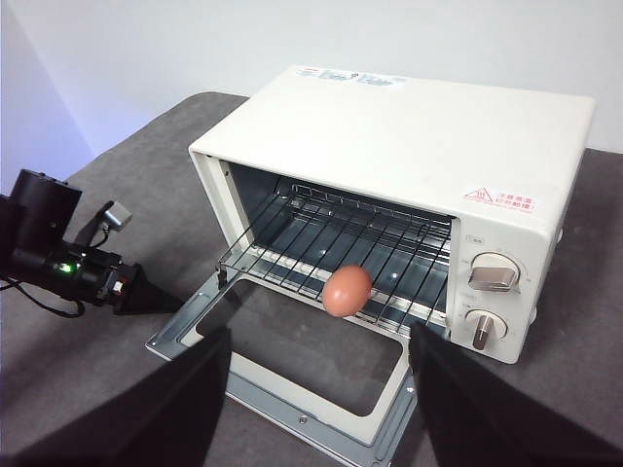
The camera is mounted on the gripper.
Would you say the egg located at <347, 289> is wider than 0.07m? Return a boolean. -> False
